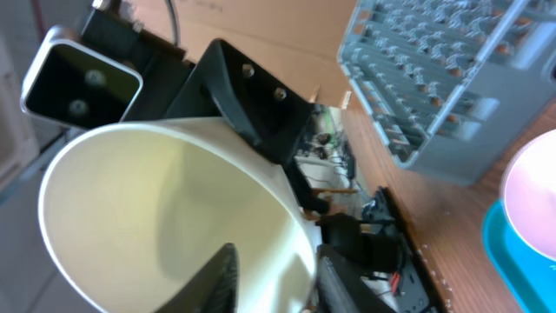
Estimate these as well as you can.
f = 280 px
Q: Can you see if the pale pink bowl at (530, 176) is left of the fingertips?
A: No.
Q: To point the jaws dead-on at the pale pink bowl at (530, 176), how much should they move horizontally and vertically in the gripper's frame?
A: 25.9 cm right / 6.7 cm down.
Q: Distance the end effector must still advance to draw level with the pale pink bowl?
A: 18.1 cm.
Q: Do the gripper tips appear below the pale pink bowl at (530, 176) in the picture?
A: Yes.
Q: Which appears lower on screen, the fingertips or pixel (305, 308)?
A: Pixel (305, 308).
